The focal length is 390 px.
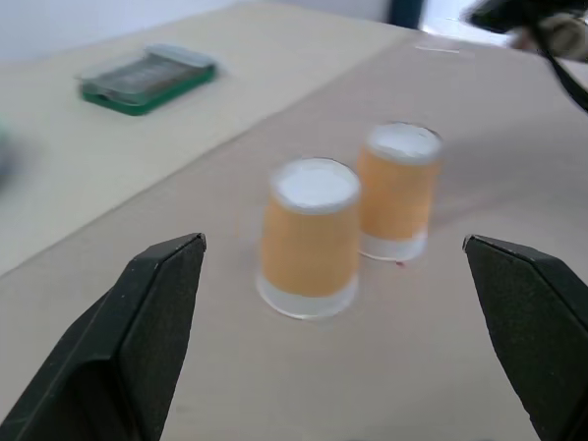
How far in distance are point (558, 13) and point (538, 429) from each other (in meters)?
0.28

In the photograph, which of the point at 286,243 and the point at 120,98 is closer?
the point at 286,243

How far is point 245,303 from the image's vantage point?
0.845 ft

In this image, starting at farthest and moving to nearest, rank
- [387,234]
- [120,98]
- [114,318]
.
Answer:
[120,98]
[387,234]
[114,318]

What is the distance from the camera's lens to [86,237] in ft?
0.99

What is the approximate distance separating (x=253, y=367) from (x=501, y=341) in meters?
0.17

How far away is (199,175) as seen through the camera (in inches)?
14.39

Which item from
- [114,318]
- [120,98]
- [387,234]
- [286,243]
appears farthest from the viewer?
[120,98]

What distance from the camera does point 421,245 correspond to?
29.0cm

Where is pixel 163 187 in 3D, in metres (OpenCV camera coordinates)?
(-0.117, -0.030, 0.352)

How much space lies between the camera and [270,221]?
0.23 m

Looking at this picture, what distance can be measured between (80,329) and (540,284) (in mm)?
82

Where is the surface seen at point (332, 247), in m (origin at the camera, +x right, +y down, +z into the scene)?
(0.023, 0.016, 0.232)

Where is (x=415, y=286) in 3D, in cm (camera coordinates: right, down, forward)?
(8.4, 4.5, 26.5)

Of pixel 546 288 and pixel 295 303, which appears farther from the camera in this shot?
pixel 295 303

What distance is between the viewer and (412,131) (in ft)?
0.85

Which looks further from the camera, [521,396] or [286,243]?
[286,243]

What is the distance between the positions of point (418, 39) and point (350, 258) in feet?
2.07

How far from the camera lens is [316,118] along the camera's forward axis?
45.4 cm

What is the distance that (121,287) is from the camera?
2.79 inches

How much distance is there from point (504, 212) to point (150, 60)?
1.542ft

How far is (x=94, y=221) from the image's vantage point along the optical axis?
0.32 metres
